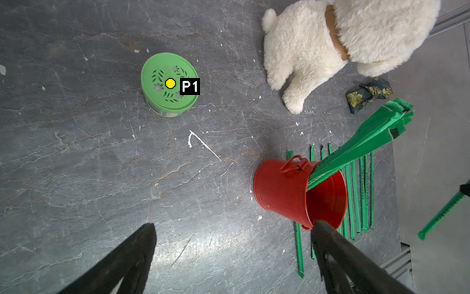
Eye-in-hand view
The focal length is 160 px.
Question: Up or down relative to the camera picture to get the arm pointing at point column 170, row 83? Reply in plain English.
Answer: Camera frame says up.

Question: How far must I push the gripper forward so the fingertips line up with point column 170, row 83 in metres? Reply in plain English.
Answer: Approximately 0.144 metres.

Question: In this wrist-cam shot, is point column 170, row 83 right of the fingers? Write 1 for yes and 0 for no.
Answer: 0

